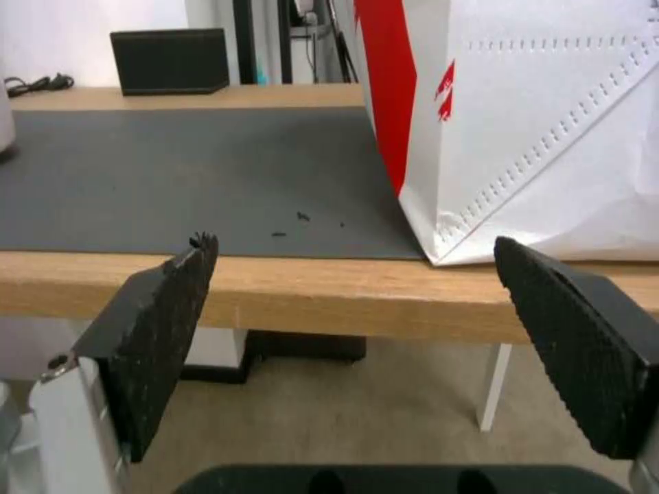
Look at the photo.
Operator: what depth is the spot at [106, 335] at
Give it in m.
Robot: 0.077
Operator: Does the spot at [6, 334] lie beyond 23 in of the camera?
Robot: yes
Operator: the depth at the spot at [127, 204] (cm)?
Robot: 30.6
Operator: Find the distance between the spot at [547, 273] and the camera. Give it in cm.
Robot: 9.6
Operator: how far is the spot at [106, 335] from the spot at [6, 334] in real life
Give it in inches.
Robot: 59.5
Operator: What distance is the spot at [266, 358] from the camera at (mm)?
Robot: 1247
